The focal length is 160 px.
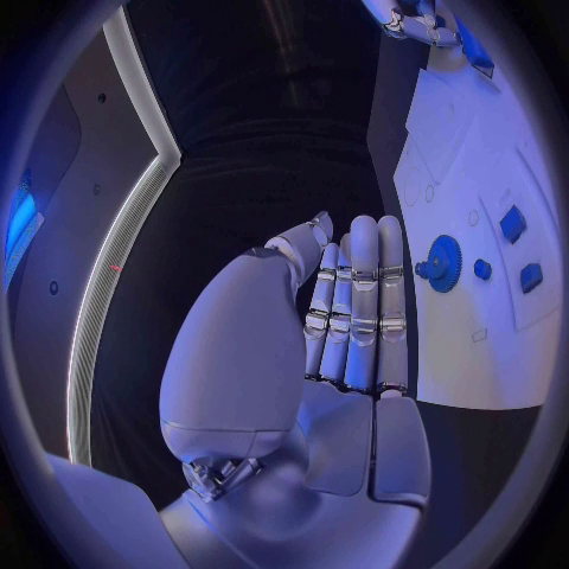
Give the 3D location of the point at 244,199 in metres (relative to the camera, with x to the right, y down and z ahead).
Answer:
(-0.251, -0.404, 0.882)

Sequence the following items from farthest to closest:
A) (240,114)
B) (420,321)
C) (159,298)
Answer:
(240,114), (159,298), (420,321)

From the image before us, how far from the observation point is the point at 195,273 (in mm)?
759

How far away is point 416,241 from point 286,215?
0.652 meters

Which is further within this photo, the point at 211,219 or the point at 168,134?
the point at 168,134

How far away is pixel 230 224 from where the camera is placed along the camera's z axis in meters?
0.832

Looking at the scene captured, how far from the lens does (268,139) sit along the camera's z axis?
1.006 m

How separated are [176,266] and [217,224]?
0.313 metres

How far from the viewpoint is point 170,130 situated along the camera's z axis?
115.7 cm

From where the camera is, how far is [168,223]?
0.952 m

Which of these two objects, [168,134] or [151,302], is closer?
[151,302]

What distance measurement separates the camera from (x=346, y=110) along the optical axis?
0.771 m

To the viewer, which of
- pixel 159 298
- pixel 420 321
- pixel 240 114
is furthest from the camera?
pixel 240 114

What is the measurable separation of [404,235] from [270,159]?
0.977 m

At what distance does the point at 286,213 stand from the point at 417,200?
0.651m

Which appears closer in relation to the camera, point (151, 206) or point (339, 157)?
point (339, 157)

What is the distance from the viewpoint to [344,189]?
0.791 metres

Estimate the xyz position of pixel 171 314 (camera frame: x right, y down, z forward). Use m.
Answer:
(-0.601, 0.124, 0.701)

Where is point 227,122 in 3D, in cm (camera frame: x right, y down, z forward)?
(-51.5, -111.3, 105.4)

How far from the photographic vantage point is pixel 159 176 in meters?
1.135

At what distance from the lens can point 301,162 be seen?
0.902 metres

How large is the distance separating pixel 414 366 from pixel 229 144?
1.581m

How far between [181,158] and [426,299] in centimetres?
205.0
